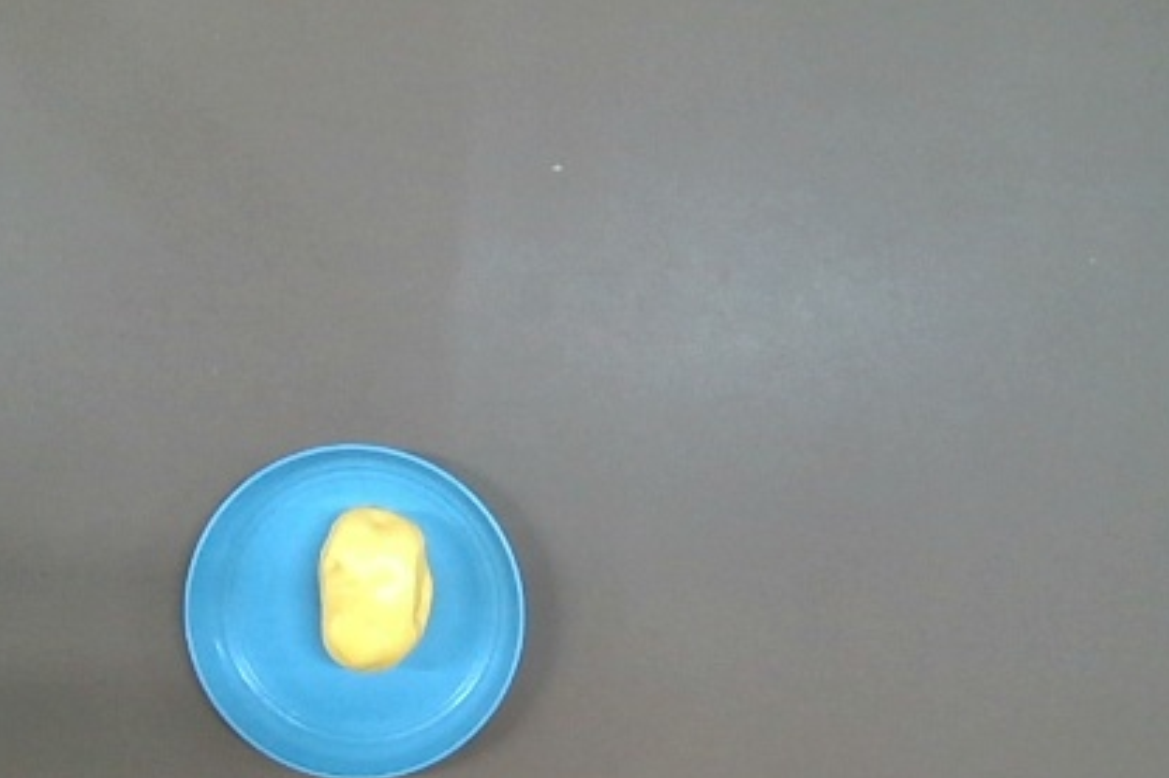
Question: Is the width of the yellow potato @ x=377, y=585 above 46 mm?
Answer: yep

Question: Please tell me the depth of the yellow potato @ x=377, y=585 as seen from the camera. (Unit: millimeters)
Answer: I'd estimate 603 mm.

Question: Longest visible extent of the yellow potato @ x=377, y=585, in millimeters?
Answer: 90 mm end to end.

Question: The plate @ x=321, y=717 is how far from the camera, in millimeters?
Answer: The camera is 651 mm from the plate @ x=321, y=717.

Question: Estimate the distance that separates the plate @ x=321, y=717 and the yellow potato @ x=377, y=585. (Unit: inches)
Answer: Roughly 4.1 in in a straight line.

